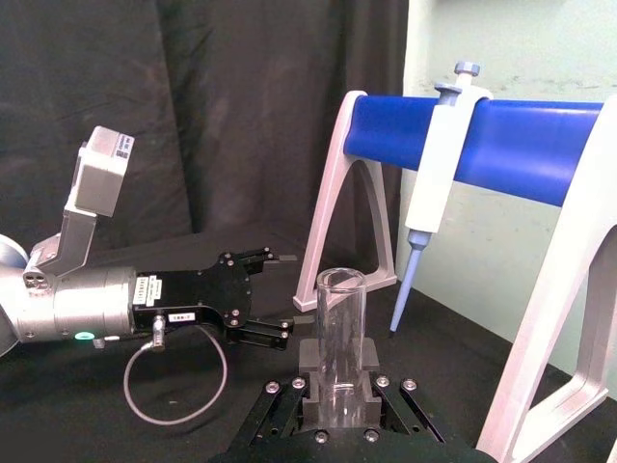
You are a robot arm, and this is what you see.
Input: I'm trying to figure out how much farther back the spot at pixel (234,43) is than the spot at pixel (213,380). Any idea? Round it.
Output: 0.30 meters
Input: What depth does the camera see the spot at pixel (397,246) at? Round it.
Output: 0.96 meters
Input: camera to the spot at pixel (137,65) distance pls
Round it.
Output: 0.61 meters
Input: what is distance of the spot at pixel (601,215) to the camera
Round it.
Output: 0.23 meters
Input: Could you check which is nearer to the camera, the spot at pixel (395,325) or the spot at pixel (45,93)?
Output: the spot at pixel (395,325)
